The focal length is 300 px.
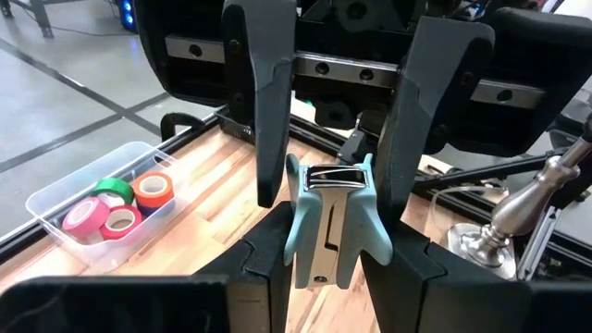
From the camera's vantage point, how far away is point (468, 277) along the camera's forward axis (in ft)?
0.189

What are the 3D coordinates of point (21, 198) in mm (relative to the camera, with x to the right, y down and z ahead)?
(-1343, 142, 1440)

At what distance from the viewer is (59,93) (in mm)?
2131

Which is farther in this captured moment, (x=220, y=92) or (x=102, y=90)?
(x=102, y=90)

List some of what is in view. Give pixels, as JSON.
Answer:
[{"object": "clear plastic box", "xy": [55, 200]}]

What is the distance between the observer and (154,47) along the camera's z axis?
0.449 feet

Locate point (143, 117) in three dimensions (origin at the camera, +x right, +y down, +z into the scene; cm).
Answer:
(-110.1, -36.6, 212.7)

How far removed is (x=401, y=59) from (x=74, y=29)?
12.593ft

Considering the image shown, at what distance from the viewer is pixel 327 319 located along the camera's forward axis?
0.454 meters

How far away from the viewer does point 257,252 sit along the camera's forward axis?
0.224 feet

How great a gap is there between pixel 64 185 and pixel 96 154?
156.4cm

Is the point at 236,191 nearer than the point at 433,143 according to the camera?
No

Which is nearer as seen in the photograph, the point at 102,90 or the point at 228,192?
the point at 228,192

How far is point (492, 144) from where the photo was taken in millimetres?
152

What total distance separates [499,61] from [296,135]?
2.195ft

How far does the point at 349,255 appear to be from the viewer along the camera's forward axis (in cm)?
9.9

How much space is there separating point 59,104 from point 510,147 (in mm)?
2626

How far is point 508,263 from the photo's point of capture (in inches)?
22.03
